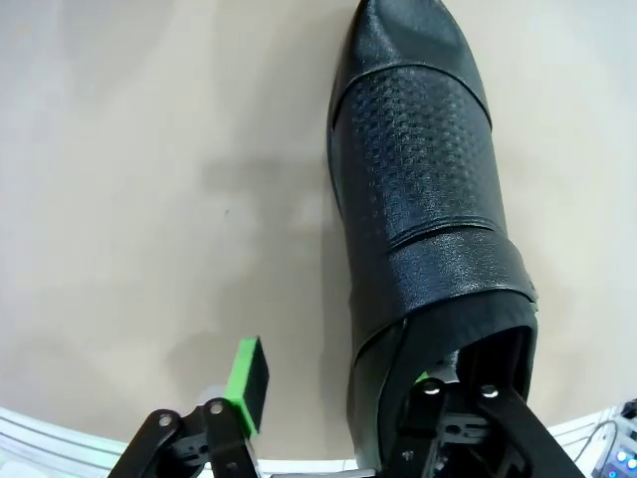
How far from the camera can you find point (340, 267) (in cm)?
19.0

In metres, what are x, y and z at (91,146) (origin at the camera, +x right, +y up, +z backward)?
(-0.119, 0.051, -0.157)

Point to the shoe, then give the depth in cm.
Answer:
(418,199), 12.4 cm

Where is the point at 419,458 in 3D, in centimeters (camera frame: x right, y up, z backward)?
(2.4, -5.2, -7.5)

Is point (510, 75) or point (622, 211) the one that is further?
point (622, 211)

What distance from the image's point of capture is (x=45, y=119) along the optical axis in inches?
5.86

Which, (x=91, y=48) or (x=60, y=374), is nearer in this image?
(x=91, y=48)

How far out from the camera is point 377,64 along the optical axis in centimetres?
14.3

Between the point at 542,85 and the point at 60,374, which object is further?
the point at 542,85

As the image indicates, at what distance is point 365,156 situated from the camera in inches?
5.45

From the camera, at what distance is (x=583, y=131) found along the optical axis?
8.28 inches

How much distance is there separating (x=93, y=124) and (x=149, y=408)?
0.162 metres

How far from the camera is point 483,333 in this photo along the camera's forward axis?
0.099 m

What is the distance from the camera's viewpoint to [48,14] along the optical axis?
0.450 feet

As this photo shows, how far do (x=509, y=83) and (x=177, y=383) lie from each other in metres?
0.271

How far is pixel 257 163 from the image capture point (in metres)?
0.175

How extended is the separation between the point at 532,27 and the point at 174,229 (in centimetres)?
26.9

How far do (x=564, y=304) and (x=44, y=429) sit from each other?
549 millimetres
